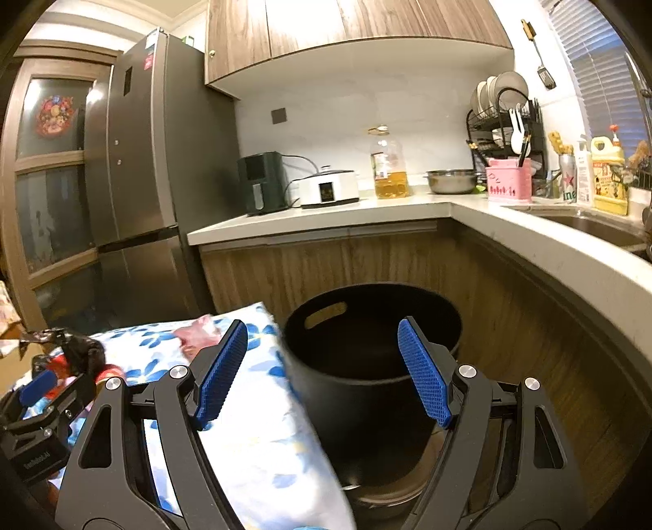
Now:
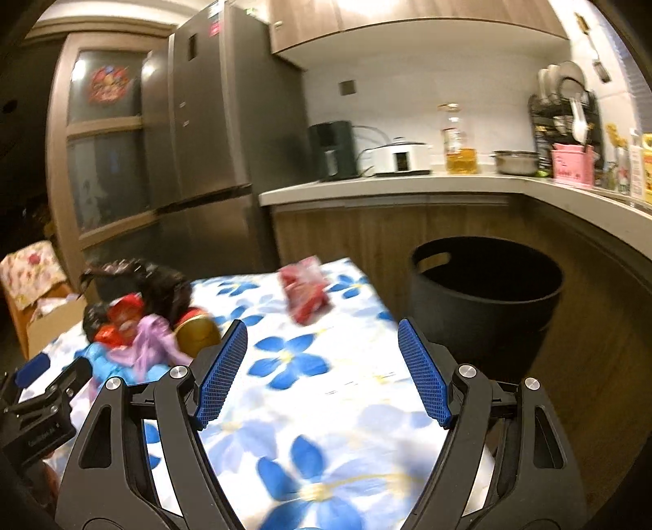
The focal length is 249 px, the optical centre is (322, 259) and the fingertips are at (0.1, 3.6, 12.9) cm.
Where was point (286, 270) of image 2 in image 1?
[178, 332]
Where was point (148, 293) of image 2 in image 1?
[70, 356]
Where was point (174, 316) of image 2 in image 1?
[91, 376]
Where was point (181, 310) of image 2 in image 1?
[96, 371]
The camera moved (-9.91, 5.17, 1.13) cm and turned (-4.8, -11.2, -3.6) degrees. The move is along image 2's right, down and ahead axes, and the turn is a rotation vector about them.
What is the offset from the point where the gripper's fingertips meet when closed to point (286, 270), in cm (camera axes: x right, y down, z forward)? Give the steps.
Same point in image 1: (178, 332)
Lens distortion: too large to triangulate
Depth ~ 33.7 cm
Right of the camera = (x - centre x) * depth / focal length = (286 - 322) * 33.7 / 249 = -4.9 cm
Down from the camera = (y - centre y) * depth / focal length = (270 - 259) * 33.7 / 249 = 1.5 cm
Offset = (right, down, depth) - fingertips = (-4.9, 1.5, 33.7) - (0.1, 3.6, 12.9) = (-5.0, -2.1, 20.8) cm
Between the fingers? no
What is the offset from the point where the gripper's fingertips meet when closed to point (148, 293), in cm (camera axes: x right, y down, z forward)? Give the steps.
Same point in image 1: (70, 356)
Lens distortion: too large to triangulate
Depth ~ 24.0 cm
Right of the camera ~ -20.8 cm
Down from the camera ~ 4.1 cm
Offset = (right, down, depth) - fingertips = (-20.8, 4.1, 24.0) - (0.1, 3.6, 12.9) = (-20.9, 0.5, 11.1) cm
Between the fingers? no
